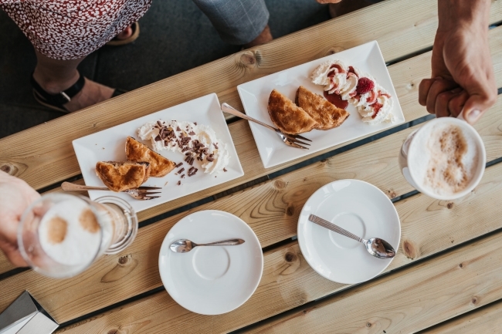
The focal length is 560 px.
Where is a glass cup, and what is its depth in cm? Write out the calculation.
Location: (73, 231)
Edge pixels: (18, 244), (137, 217)
Apparent size = sqrt((137 - 18)^2 + (244 - 217)^2) = 122 px
Real size: about 15.7 cm
Distance from the camera = focal length * real size / apparent size = 560 * 15.7 / 122 = 72.1 cm
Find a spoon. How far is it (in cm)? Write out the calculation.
Location: (370, 244)
Edge pixels: (309, 216), (395, 255)
Apparent size = sqrt((395 - 309)^2 + (255 - 216)^2) = 94 px
Real size: about 14.6 cm
Distance from the camera = focal length * real size / apparent size = 560 * 14.6 / 94 = 87.0 cm
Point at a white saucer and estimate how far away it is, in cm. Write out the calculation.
Location: (354, 219)
Edge pixels: (327, 278), (368, 183)
Apparent size = sqrt((368 - 327)^2 + (278 - 183)^2) = 103 px
Real size: about 16.3 cm
Distance from the camera = focal length * real size / apparent size = 560 * 16.3 / 103 = 88.6 cm
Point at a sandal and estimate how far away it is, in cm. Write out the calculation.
Location: (62, 96)
Edge pixels: (33, 96), (124, 90)
Apparent size = sqrt((124 - 33)^2 + (96 - 90)^2) = 91 px
Real size: about 17.8 cm
Distance from the camera = focal length * real size / apparent size = 560 * 17.8 / 91 = 109.5 cm
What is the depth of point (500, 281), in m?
0.897
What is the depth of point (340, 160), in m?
0.903
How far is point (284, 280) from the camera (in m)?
0.893
